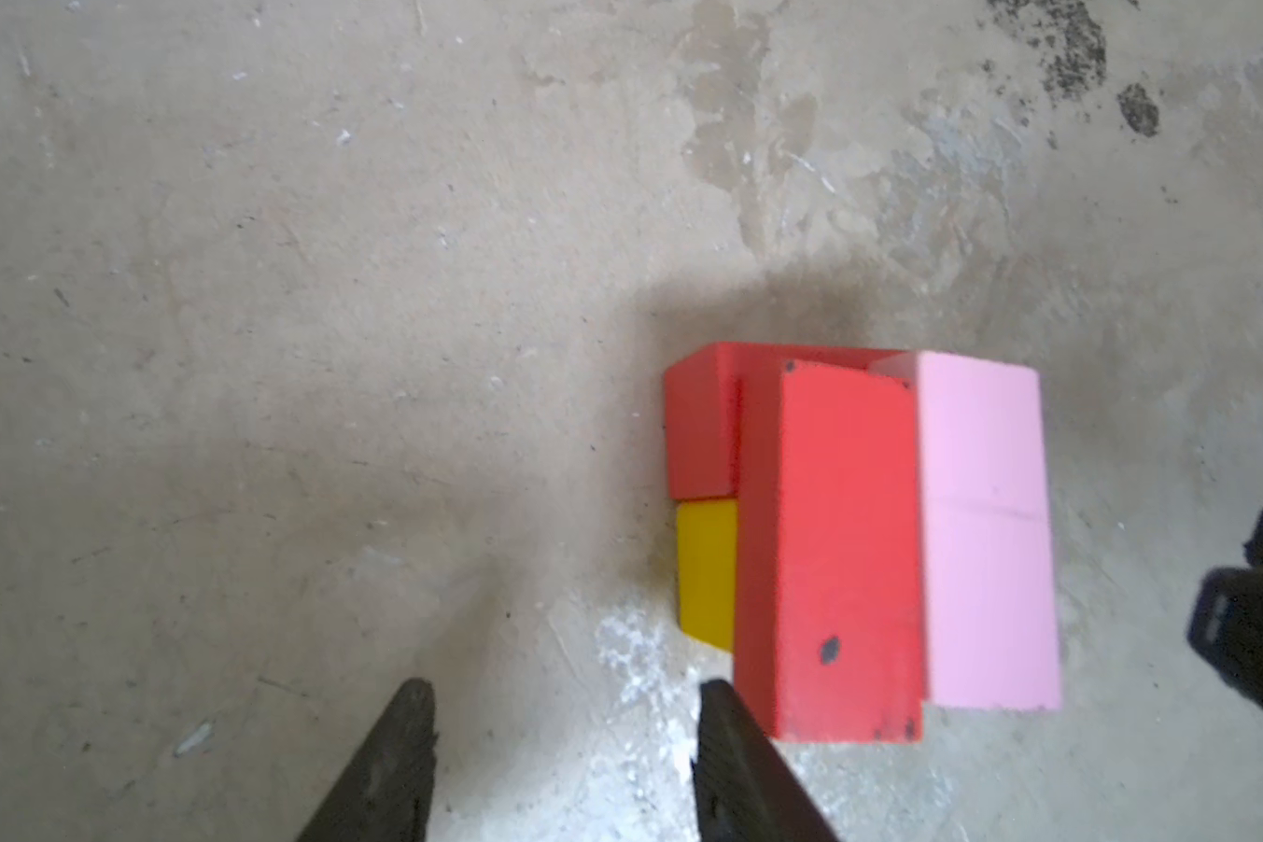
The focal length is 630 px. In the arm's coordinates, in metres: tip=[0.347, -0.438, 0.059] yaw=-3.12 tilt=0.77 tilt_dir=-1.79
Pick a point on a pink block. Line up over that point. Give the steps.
Pink block: pixel (983, 527)
Spot straight below the gripper: (514, 676)
Offset right in the image ~ 0.081 m
Offset up in the image ~ 0.027 m
Image right, in the arm's axes = (cos(yaw), sin(yaw)) = (cos(-3.12), sin(-3.12)) = (-1.000, -0.022)
Image up, in the arm's axes = (-sin(yaw), cos(yaw)) = (0.022, -1.000)
Move = offset right * image right + offset up * image up = 0.081 * (-1.000, -0.022) + 0.027 * (0.022, -1.000) = (-0.080, -0.029) m
New position = tip + move = (0.347, -0.438) + (-0.080, -0.029) = (0.267, -0.467) m
Length of the move = sqrt((-0.080)**2 + (-0.029)**2) = 0.085 m
Already lined up (within 0.02 m)? 0.085 >= 0.02, so no
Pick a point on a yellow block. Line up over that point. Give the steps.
Yellow block: pixel (706, 572)
Spot straight below the gripper: (514, 676)
Offset right in the image ~ 0.038 m
Offset up in the image ~ 0.020 m
Image right, in the arm's axes = (cos(yaw), sin(yaw)) = (cos(-3.12), sin(-3.12)) = (-1.000, -0.022)
Image up, in the arm's axes = (-sin(yaw), cos(yaw)) = (0.022, -1.000)
Move = offset right * image right + offset up * image up = 0.038 * (-1.000, -0.022) + 0.020 * (0.022, -1.000) = (-0.038, -0.021) m
New position = tip + move = (0.347, -0.438) + (-0.038, -0.021) = (0.309, -0.459) m
Length of the move = sqrt((-0.038)**2 + (-0.021)**2) = 0.043 m
Already lined up (within 0.02 m)? 0.043 >= 0.02, so no
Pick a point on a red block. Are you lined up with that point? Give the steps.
Red block: pixel (827, 558)
Spot straight below the gripper: (514, 676)
Offset right in the image ~ 0.048 m
Offset up in the image ~ 0.023 m
Image right, in the arm's axes = (cos(yaw), sin(yaw)) = (cos(-3.12), sin(-3.12)) = (-1.000, -0.022)
Image up, in the arm's axes = (-sin(yaw), cos(yaw)) = (0.022, -1.000)
Move = offset right * image right + offset up * image up = 0.048 * (-1.000, -0.022) + 0.023 * (0.022, -1.000) = (-0.047, -0.024) m
New position = tip + move = (0.347, -0.438) + (-0.047, -0.024) = (0.300, -0.462) m
Length of the move = sqrt((-0.047)**2 + (-0.024)**2) = 0.053 m
Lined up (within 0.02 m)? 0.053 >= 0.02, so no
